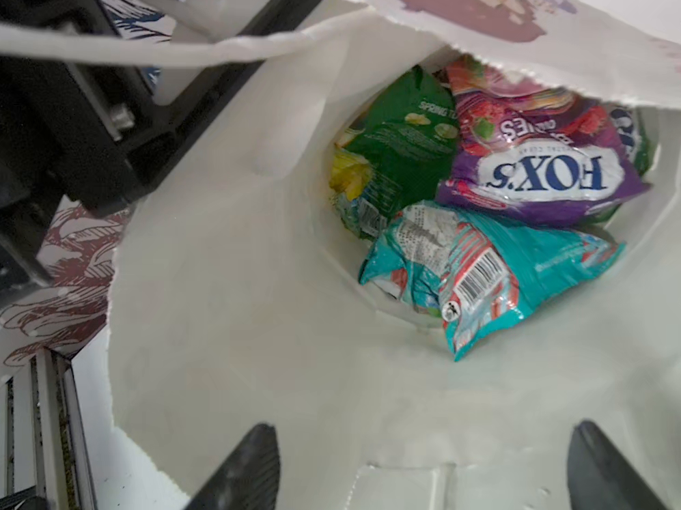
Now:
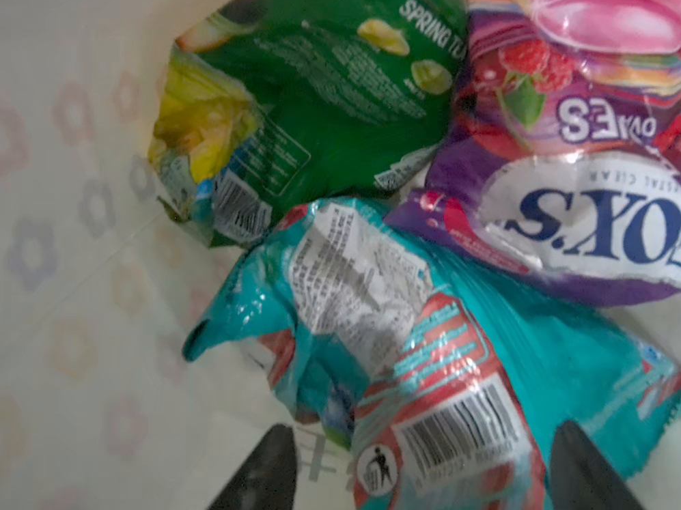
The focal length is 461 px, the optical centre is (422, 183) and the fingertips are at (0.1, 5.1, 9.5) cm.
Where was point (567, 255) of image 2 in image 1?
[517, 191]
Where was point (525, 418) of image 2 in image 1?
[504, 262]
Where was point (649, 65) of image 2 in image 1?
[546, 95]
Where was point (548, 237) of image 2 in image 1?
[505, 184]
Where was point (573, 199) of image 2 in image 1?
[515, 165]
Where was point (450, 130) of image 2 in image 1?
[456, 151]
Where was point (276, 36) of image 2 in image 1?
[373, 131]
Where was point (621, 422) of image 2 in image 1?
[565, 265]
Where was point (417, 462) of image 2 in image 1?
[467, 301]
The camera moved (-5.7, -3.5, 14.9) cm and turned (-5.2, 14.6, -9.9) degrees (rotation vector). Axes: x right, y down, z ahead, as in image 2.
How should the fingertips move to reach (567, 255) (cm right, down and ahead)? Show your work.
Same point in image 1: (517, 191)
Lens distortion: small
With the camera's turn undone = (517, 191) rotated by (5.2, -14.6, 9.9) degrees = (400, 155)
Shift in x = 400 - 567 = -167 px
Pixels from centre = 400 - 422 = -22 px
Depth = (focal length * move right - pixels from centre * move ahead) / shift = (461 * (-5.7) - (-22) * 14.9) / (-167) = (-2627.7 - (-327.8)) / (-167) = -2299.9 / (-167) = 13.8 cm
Right of the camera ≈ 4.3 cm
Down from the camera ≈ 2.0 cm
From the fingertips = (right, down, depth) - fingertips = (4.3, 2.0, 13.8) - (0.1, 5.1, 9.5) = (4.2, -3.1, 4.3) cm
Is that point where the fingertips would close? no
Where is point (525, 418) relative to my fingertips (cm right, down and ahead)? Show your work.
Same point in image 1: (504, 262)
Lens distortion: small
With the camera's turn undone = (504, 262) rotated by (5.2, -14.6, 9.9) degrees = (375, 221)
Shift in y = 221 - 418 = -197 px
Pixels from centre = 221 - 183 = 38 px
Depth = (focal length * move down - pixels from centre * move ahead) / shift = (461 * (-3.5) - 38 * 14.9) / (-197) = (-1613.5 - 566.2) / (-197) = -2179.7 / (-197) = 11.1 cm
Right of the camera ≈ 2.5 cm
Down from the camera ≈ 5.3 cm
From the fingertips = (right, down, depth) - fingertips = (2.5, 5.3, 11.1) - (0.1, 5.1, 9.5) = (2.4, 0.2, 1.6) cm
Is that point where the fingertips would close? maybe
